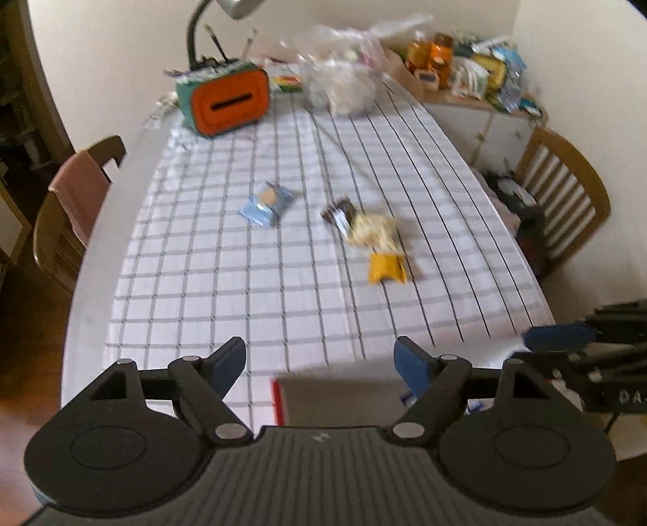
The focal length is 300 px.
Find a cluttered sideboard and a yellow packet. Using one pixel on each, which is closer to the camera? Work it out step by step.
Cluttered sideboard: pixel (465, 77), depth ≈ 72.8 cm
Yellow packet: pixel (386, 267), depth ≈ 41.5 cm
Compare the depths: 41.5 < 72.8
Answer: yellow packet
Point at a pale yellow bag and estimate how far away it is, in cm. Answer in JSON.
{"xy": [372, 231], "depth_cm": 42.6}
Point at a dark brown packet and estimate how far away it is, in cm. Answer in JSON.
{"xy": [339, 213], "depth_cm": 45.2}
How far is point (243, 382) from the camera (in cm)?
33.9
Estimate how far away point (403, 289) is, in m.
0.420
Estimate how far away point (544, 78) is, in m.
0.751
